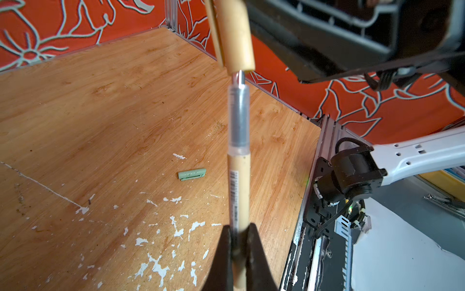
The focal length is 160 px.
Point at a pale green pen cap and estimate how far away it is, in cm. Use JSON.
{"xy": [192, 174], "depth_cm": 34.6}
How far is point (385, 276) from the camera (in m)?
0.35
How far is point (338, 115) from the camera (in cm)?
60.9
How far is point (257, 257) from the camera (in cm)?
7.0
